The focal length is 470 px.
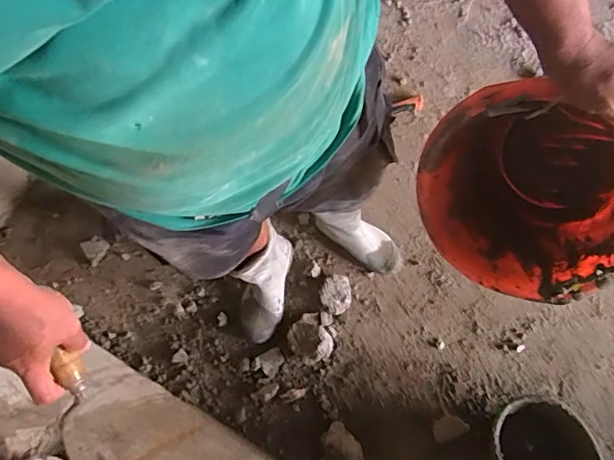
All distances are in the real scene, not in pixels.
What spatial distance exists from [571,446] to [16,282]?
1032mm

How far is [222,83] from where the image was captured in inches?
10.27

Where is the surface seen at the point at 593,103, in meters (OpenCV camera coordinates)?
(0.280, -0.124, 0.442)

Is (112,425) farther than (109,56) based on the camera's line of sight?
Yes

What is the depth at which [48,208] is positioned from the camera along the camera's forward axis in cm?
138.3

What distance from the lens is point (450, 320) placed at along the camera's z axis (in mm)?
1190

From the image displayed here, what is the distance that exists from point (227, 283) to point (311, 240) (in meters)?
0.250

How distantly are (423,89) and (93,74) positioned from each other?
1.280 metres

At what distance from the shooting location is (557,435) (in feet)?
3.129

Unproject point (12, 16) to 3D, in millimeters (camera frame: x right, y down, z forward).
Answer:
(-112, -81, 197)

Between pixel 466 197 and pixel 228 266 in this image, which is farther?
pixel 228 266

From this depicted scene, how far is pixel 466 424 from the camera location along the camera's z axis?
1099 millimetres

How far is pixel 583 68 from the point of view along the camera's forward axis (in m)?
0.436

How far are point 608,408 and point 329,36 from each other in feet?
3.877

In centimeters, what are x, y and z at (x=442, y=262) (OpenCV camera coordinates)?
(36.1, 8.8, 122.4)

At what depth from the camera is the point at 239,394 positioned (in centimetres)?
119.7

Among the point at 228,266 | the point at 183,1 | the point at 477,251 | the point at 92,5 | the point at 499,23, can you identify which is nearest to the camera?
the point at 92,5

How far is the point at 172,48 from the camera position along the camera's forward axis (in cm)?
24.2

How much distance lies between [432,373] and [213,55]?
1.078 meters

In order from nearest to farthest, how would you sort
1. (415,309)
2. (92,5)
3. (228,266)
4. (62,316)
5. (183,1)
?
1. (92,5)
2. (183,1)
3. (62,316)
4. (228,266)
5. (415,309)

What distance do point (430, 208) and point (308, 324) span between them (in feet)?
2.077

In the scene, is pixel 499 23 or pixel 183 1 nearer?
pixel 183 1

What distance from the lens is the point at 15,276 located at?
476 millimetres
